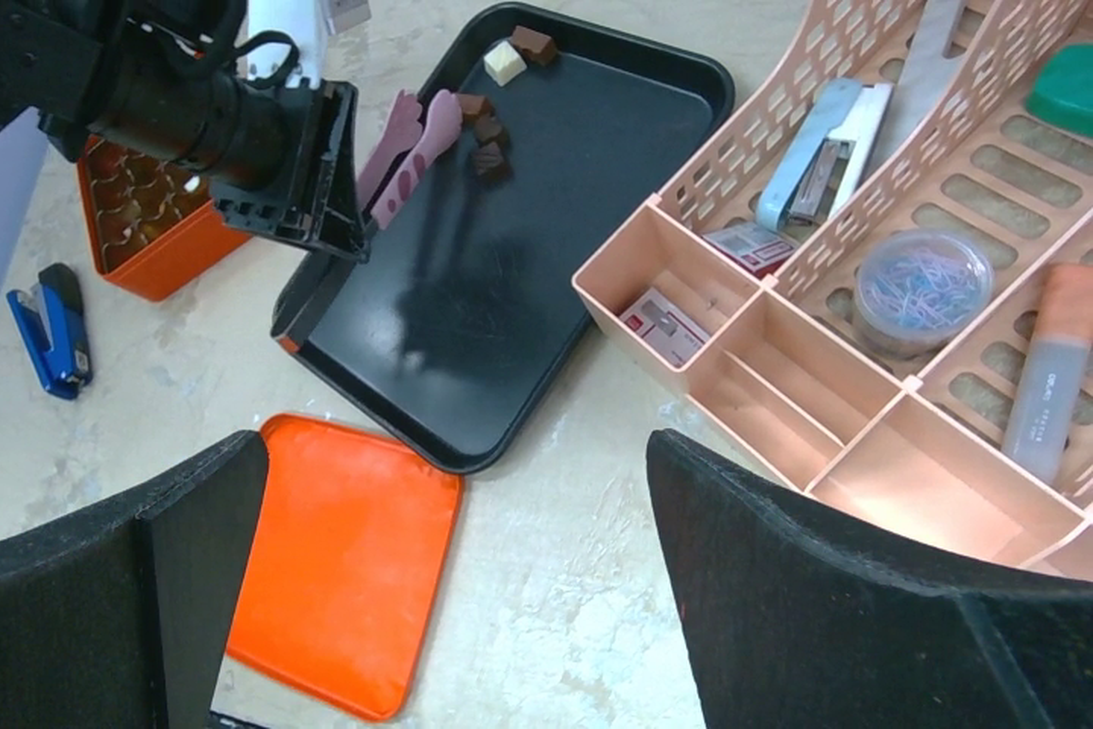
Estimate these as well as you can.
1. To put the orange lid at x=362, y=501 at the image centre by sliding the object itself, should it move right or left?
right
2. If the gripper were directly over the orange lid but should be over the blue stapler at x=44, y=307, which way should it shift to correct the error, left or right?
left
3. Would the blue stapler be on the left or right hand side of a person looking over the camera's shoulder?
left
